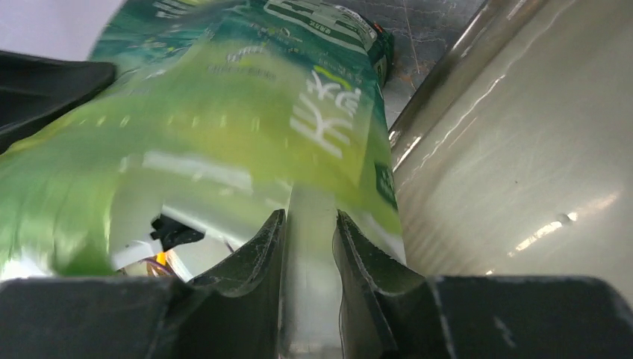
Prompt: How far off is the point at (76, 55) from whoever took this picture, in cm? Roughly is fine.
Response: Approx. 58cm.

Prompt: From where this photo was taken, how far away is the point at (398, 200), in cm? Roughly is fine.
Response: Approx. 34cm.

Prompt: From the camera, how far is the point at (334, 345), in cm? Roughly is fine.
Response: Approx. 11cm.

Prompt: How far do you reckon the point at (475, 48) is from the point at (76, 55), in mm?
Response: Approx. 679mm.

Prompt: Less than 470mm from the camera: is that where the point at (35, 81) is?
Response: Yes.

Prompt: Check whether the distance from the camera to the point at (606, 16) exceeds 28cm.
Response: No.

